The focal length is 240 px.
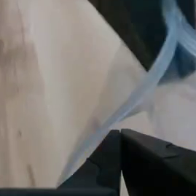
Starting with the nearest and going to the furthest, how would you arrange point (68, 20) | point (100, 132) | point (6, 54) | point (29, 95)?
1. point (100, 132)
2. point (29, 95)
3. point (6, 54)
4. point (68, 20)

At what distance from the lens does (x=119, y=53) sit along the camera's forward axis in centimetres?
26.7

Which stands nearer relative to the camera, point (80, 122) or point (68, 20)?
point (80, 122)

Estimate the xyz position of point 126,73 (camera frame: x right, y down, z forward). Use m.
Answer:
(0.030, -0.027, 0.254)

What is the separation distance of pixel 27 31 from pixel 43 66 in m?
0.060

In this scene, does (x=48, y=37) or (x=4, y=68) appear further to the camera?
(x=48, y=37)

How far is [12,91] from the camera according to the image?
25.0 centimetres

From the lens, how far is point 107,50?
270 millimetres

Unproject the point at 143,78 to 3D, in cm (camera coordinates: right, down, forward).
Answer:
(4.8, -2.0, 24.9)

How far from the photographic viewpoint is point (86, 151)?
0.704 ft

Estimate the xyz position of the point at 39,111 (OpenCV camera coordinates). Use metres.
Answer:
(-0.058, 0.014, 0.236)

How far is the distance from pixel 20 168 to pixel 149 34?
187 mm

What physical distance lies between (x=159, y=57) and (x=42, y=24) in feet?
0.857

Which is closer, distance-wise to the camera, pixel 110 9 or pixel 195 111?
pixel 110 9

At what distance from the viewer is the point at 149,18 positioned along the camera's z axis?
62 mm

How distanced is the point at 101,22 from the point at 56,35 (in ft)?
0.191

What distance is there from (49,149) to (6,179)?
4.4 centimetres

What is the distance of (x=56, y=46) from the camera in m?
0.276

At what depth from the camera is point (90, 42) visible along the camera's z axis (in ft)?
0.910

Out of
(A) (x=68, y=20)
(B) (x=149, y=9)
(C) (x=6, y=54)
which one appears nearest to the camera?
(B) (x=149, y=9)

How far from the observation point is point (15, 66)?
266mm

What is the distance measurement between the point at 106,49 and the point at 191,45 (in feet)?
0.701

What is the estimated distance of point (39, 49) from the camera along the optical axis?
0.276 m
